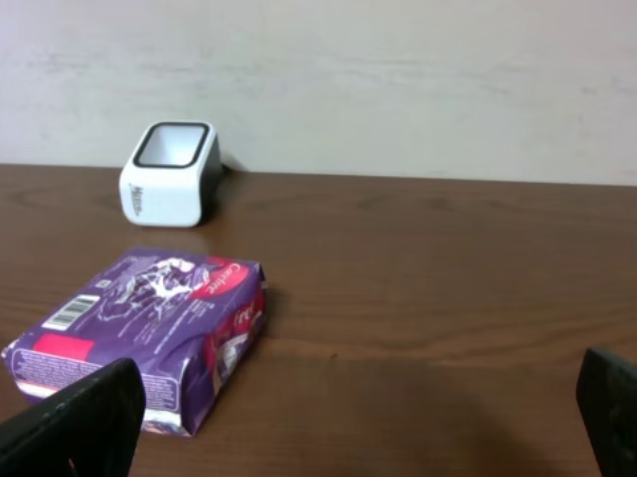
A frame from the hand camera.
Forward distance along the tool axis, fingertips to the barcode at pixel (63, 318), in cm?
Around 14.9 centimeters to go.
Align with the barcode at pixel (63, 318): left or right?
Should be left.
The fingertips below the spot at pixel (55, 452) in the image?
No.
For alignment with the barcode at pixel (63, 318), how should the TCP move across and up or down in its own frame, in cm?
Go 18.3 centimeters to the left and 8.7 centimeters down.
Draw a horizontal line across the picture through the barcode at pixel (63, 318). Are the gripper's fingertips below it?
Yes.
